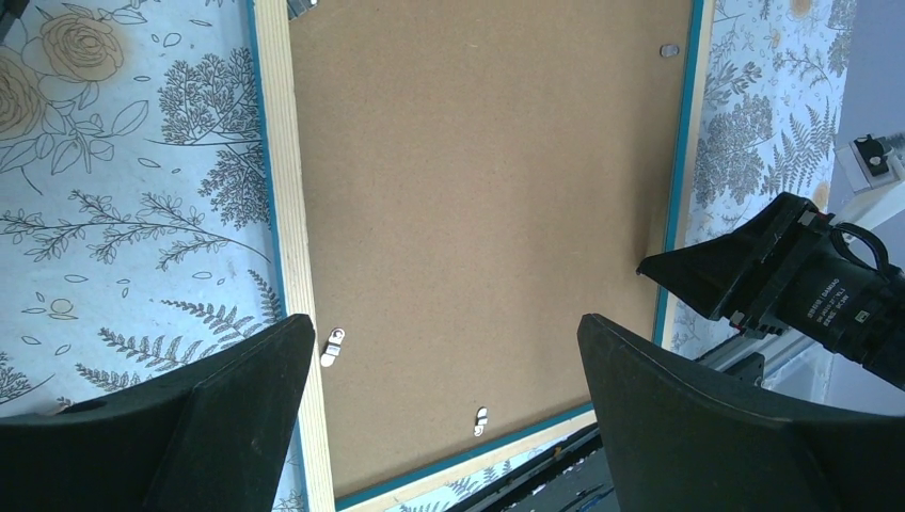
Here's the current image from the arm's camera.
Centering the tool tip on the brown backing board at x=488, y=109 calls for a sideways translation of two centimetres to the right.
